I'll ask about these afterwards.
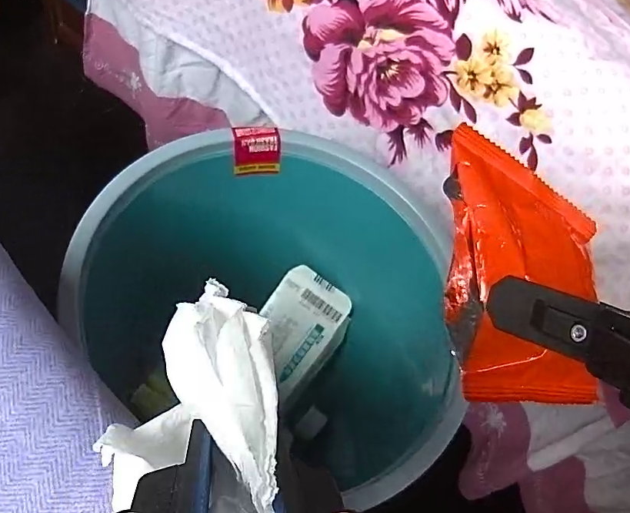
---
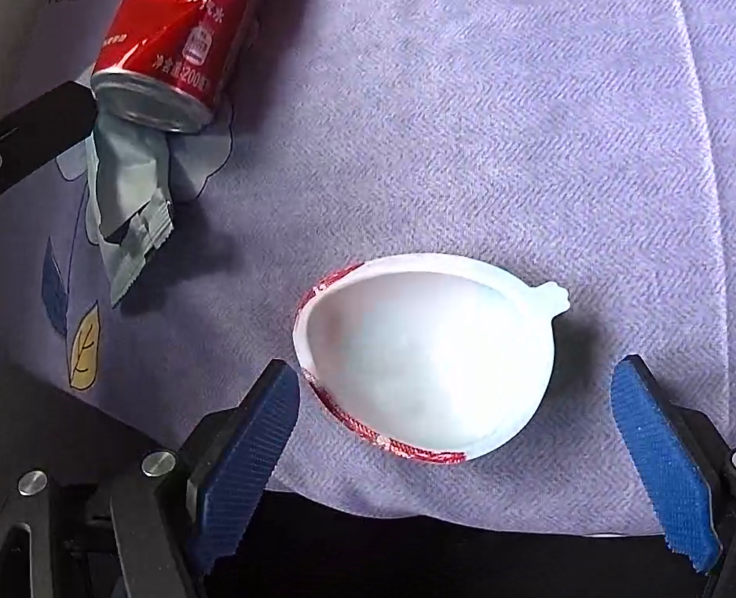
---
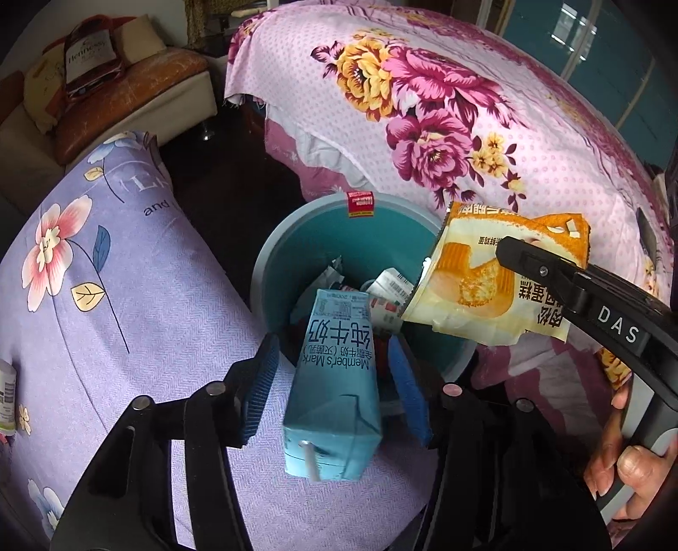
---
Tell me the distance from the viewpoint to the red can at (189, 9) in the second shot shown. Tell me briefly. About 147 mm from the camera.
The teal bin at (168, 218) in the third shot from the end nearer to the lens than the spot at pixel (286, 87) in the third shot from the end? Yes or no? yes
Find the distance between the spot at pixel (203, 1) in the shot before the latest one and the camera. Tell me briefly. Close to 148 mm.
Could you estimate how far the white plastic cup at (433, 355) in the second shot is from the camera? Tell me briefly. 132 mm from the camera.
